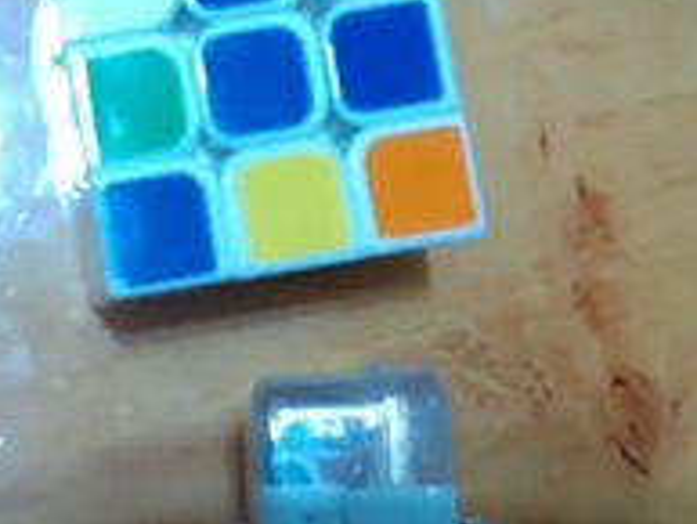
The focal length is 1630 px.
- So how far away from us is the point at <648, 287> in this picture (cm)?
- Somewhere near 30.1 centimeters.
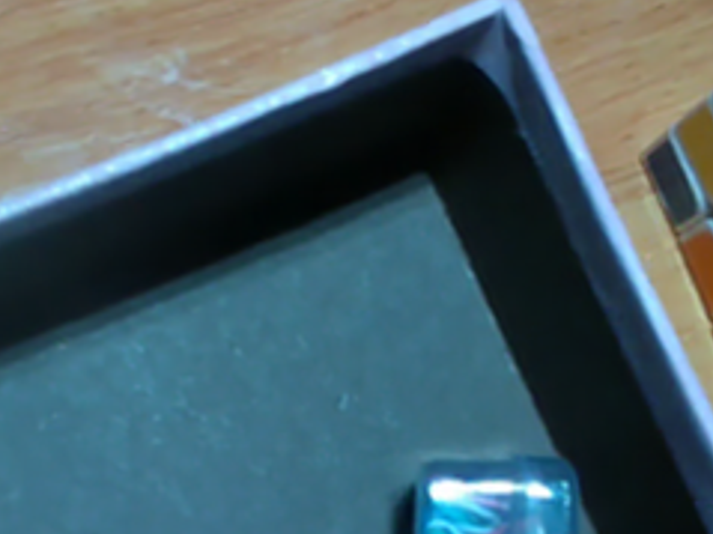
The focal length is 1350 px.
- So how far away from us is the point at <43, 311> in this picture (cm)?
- Somewhere near 24.6 centimeters.
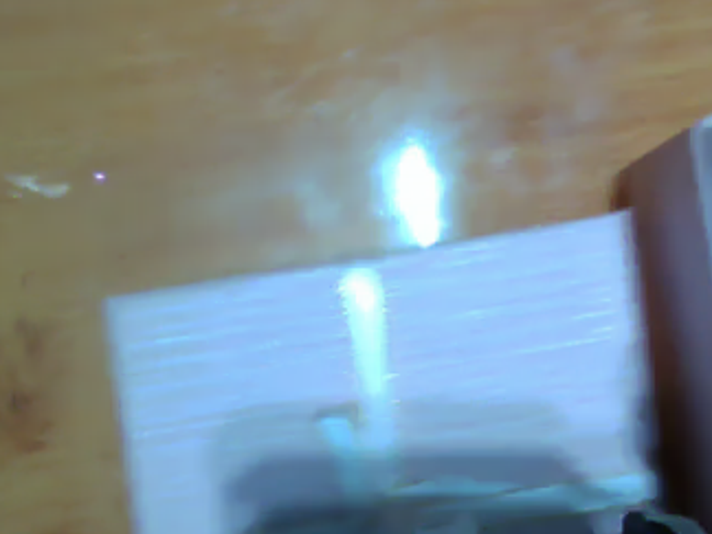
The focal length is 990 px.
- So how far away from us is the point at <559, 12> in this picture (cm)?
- Somewhere near 32.0 centimeters.
